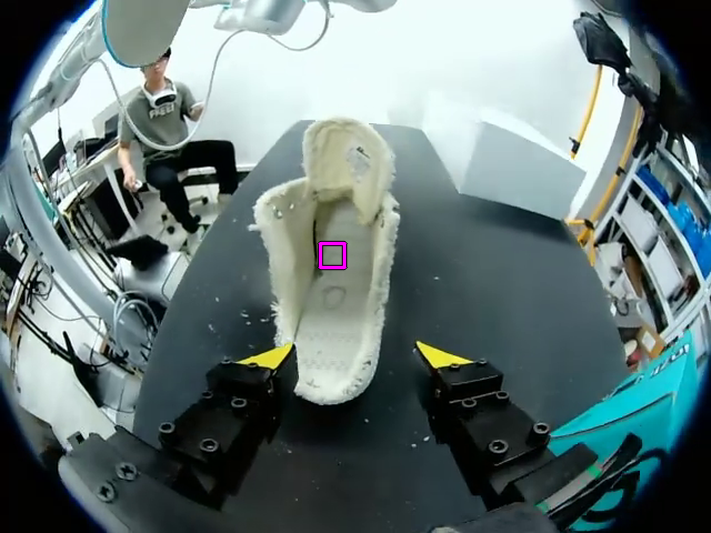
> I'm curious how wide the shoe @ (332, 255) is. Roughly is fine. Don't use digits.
nine centimetres
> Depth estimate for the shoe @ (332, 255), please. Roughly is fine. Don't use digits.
twenty-four centimetres
